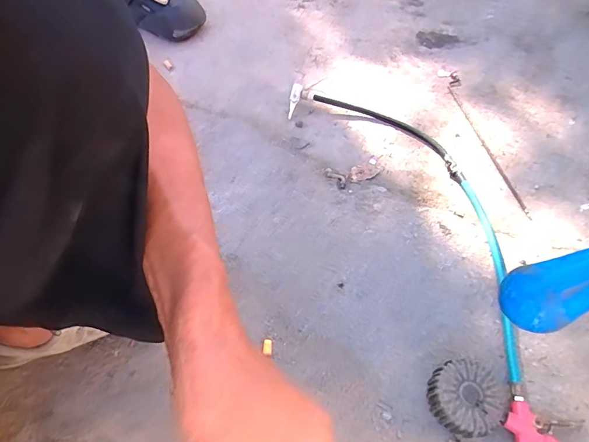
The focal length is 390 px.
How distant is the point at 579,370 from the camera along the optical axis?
0.425 m

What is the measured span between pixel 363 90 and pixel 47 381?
24.99 inches

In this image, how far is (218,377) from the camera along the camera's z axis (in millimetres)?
212

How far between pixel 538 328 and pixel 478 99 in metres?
0.634

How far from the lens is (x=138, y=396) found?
449mm

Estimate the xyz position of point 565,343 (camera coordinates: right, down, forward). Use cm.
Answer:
(30.5, 13.7, 44.2)

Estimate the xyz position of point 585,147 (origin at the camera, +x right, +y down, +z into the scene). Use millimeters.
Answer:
(454, -114, 614)

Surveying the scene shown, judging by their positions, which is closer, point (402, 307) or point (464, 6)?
point (402, 307)

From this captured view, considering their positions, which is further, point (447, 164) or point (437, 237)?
point (447, 164)

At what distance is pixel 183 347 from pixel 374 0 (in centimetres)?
92.0

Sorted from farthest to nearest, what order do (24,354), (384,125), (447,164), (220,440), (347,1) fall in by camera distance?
1. (347,1)
2. (384,125)
3. (447,164)
4. (24,354)
5. (220,440)

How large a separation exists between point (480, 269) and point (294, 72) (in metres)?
0.495

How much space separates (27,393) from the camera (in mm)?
452

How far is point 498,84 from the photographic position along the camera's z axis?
0.702m

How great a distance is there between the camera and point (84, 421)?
0.434 m

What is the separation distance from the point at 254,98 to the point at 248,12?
28.2 centimetres

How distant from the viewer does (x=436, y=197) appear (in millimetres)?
578

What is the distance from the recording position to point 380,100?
2.246 ft

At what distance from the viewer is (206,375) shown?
0.694 ft

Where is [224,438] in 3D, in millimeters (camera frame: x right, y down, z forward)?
(-35, 110, 198)

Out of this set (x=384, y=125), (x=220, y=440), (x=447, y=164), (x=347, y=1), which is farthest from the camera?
(x=347, y=1)

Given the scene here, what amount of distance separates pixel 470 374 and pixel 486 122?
426 millimetres
